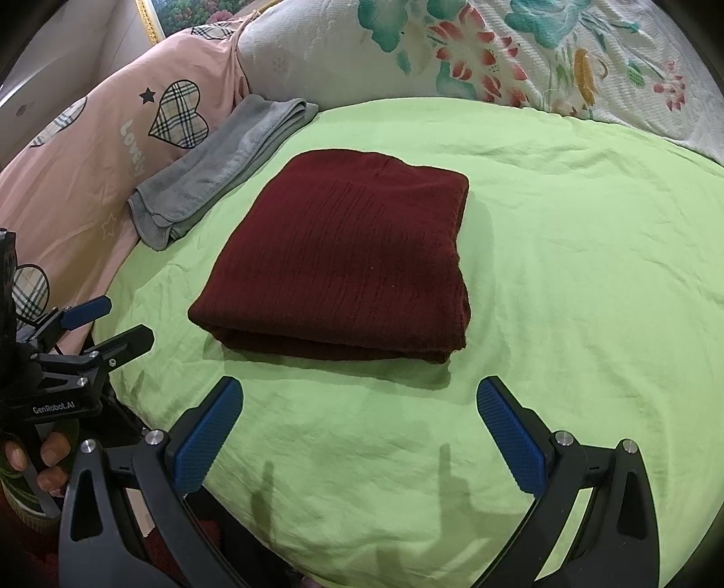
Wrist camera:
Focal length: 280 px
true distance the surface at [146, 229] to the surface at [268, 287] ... 498 mm
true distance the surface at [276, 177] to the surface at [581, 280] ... 335 mm
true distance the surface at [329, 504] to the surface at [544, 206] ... 351 mm
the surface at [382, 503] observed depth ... 133 mm
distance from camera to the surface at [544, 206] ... 253 mm
